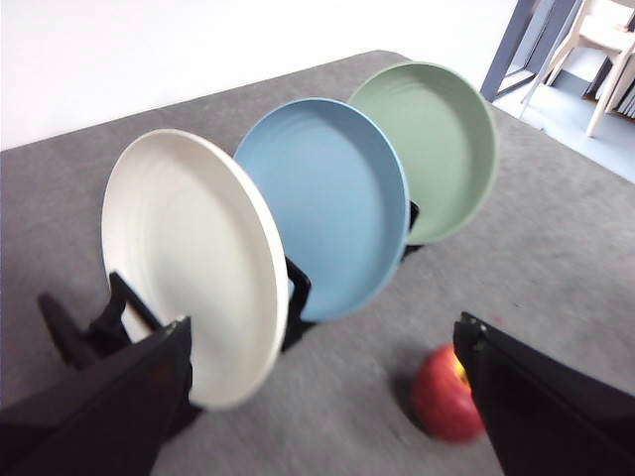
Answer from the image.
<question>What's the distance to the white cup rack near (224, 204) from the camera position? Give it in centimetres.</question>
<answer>This photo doesn't show any white cup rack.</answer>
<question>Do you have the apple in sight?</question>
<answer>yes</answer>
<question>Checking: how far is the rack near (68, 327) from my camera right now? Give it in centimetres.</question>
<answer>roughly 32.6 centimeters</answer>
